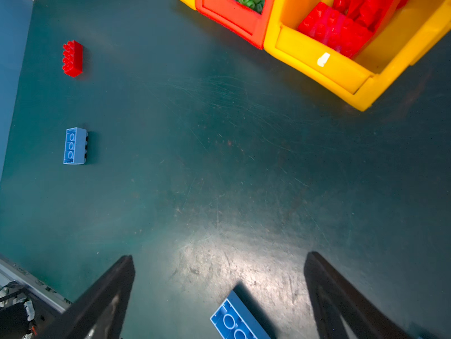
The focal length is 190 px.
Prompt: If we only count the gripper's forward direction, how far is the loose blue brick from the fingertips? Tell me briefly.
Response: 4.5 cm in the pointing direction.

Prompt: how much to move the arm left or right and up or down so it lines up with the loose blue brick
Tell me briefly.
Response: Shift it 2.8 cm to the right and 14.4 cm down.

